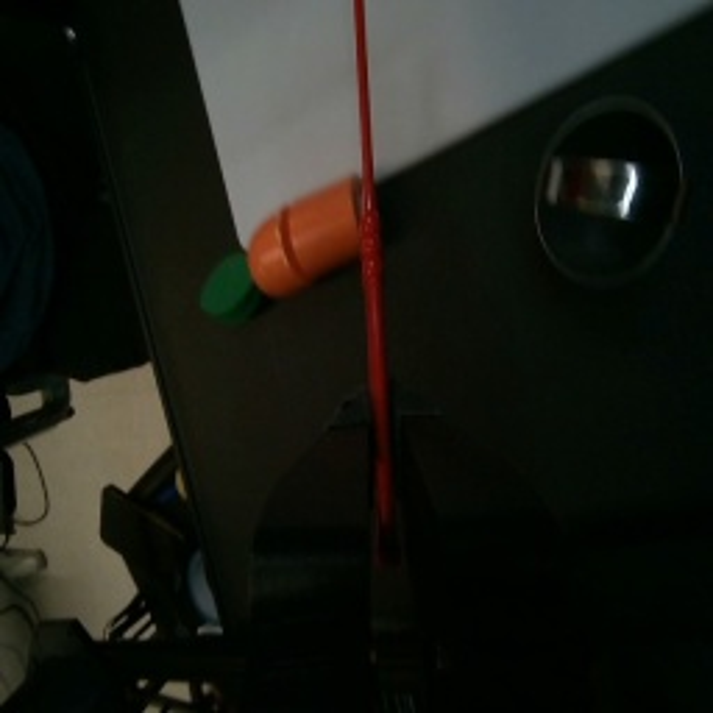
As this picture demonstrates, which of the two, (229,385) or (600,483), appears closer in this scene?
(600,483)

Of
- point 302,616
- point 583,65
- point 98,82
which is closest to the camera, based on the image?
point 302,616

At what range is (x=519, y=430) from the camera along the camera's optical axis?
0.241 meters

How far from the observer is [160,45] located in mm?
289

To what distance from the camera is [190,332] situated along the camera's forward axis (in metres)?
0.326

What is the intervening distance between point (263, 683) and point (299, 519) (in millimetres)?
20

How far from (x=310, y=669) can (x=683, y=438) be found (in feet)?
0.717

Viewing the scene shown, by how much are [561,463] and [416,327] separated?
9.6cm

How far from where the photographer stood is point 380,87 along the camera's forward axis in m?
0.233

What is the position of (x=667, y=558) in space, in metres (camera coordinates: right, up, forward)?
(0.152, -0.074, 0.213)

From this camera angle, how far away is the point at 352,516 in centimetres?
7.7

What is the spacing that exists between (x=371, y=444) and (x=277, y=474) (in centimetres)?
22.9

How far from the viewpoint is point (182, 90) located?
0.944ft

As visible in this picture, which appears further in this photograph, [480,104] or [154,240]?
[154,240]

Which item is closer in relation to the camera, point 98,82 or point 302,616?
point 302,616

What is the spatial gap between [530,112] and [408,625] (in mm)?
248

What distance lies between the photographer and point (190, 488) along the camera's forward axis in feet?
1.179

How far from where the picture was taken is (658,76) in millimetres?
187

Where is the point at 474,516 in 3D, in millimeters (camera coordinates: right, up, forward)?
(20, -21, 75)

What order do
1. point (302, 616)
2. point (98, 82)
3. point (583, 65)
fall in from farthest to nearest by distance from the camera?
point (98, 82) > point (583, 65) > point (302, 616)

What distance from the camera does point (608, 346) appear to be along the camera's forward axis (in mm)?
215

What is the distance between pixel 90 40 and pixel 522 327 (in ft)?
1.099

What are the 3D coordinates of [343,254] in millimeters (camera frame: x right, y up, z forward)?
(-9, 43, 244)
